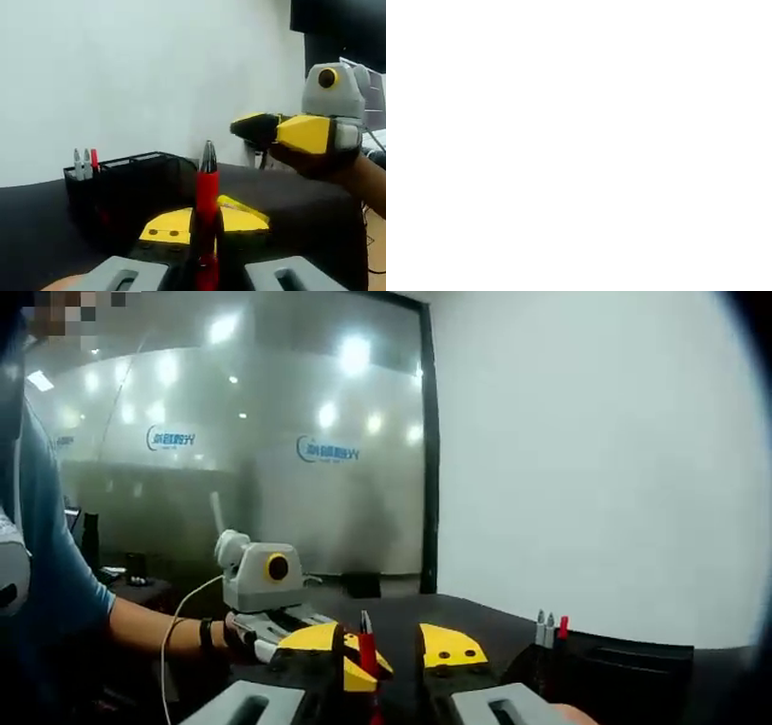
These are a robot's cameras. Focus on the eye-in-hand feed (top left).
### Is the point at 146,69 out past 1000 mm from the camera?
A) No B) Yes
A) No

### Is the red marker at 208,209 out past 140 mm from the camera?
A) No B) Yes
A) No

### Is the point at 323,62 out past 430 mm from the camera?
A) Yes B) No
A) Yes

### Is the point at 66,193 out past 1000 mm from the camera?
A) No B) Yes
A) No

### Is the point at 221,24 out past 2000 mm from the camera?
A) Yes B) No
B) No

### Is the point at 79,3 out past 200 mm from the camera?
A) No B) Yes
B) Yes

